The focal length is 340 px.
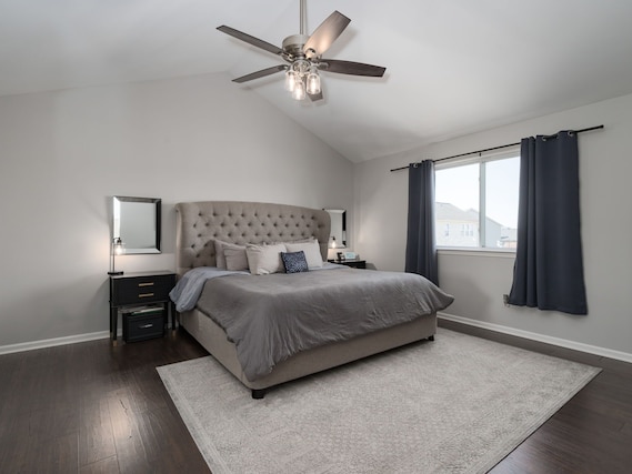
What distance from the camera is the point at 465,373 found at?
2.77 metres

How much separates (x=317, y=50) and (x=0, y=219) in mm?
3378

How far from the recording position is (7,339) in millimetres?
3432

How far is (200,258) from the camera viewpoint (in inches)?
171

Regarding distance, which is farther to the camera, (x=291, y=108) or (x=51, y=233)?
(x=291, y=108)

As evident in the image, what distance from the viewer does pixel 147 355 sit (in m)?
3.33

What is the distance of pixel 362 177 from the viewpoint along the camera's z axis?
588 centimetres

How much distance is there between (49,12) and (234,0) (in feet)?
4.45

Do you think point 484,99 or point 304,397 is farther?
point 484,99

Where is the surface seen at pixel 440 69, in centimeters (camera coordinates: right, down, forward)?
(126, -169, 339)

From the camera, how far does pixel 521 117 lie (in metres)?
3.70

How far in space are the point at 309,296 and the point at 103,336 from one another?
8.76ft

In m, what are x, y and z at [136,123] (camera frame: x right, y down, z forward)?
(-2.08, -1.32, 4.07)

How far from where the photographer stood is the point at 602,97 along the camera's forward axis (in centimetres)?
312

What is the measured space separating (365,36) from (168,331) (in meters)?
3.86

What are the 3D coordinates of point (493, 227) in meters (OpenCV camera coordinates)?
(2.22, -0.12, 4.16)

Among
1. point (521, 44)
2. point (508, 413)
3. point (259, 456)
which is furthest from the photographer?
point (521, 44)

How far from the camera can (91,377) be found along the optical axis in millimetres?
2823

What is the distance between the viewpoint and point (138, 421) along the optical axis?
2161mm

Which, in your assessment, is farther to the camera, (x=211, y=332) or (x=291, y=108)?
(x=291, y=108)

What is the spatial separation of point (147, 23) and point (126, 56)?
597 mm

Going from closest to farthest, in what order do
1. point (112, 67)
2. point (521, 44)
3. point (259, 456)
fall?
point (259, 456) < point (521, 44) < point (112, 67)

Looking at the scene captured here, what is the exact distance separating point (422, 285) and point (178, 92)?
3.74 m
